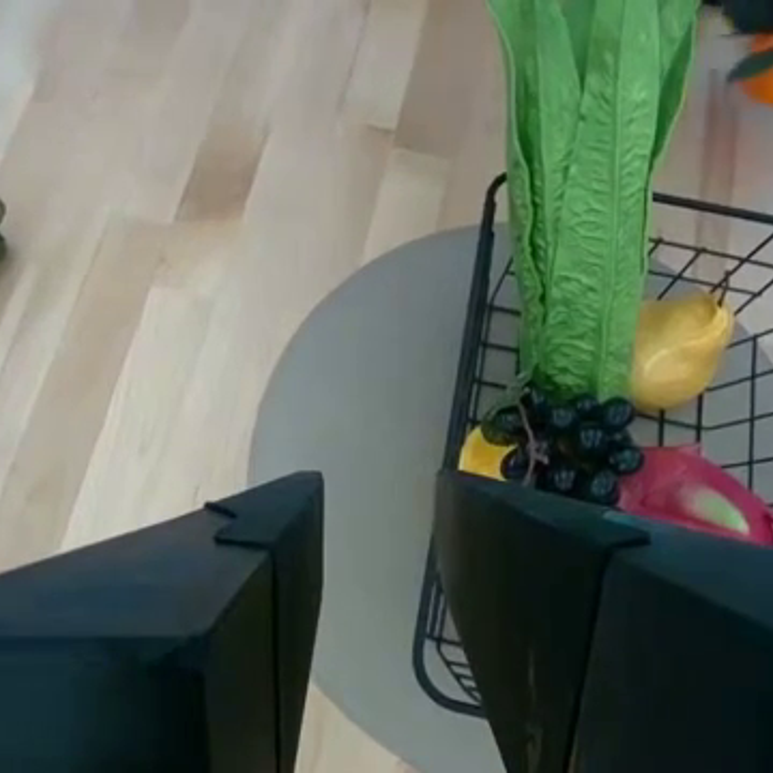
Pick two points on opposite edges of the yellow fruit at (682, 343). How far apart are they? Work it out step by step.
Real size ≈ 7.0 cm
Endpoints: (675, 406), (689, 295)
Apparent size = √((689 - 675)² + (406 - 295)²) = 112 px
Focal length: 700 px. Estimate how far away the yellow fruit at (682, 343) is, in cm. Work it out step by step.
Distance = focal length × real size / apparent size = 700 × 7.0 / 112 = 43.8 cm
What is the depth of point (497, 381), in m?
0.484
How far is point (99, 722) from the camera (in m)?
0.036
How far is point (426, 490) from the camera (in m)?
0.461
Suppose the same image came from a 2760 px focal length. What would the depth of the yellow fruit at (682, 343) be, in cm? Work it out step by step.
Distance = focal length × real size / apparent size = 2760 × 7.0 / 112 = 172.5 cm
